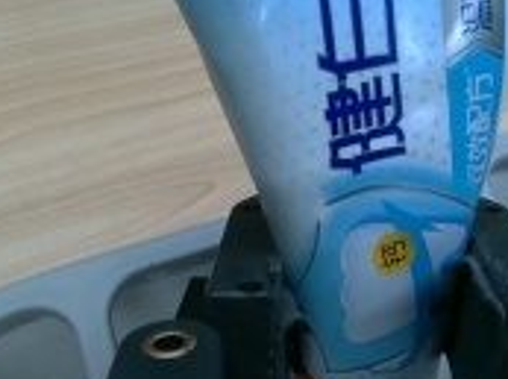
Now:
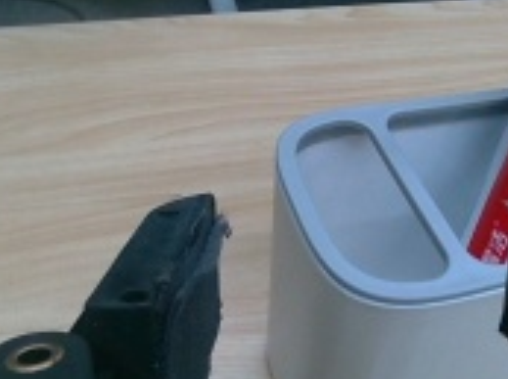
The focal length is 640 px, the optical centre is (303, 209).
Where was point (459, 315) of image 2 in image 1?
out of view
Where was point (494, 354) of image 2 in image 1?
out of view
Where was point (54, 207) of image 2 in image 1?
out of view
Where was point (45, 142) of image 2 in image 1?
out of view
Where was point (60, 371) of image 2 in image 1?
on the gripper
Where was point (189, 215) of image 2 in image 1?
on the gripper
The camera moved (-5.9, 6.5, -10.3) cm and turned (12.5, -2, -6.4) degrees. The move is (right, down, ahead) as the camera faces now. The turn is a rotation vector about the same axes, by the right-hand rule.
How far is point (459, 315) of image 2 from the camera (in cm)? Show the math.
In image 1: out of view, so can't triangulate
Estimated depth ~ 17.3 cm
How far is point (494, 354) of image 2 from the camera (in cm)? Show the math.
In image 1: out of view, so can't triangulate
Estimated depth ~ 20.2 cm
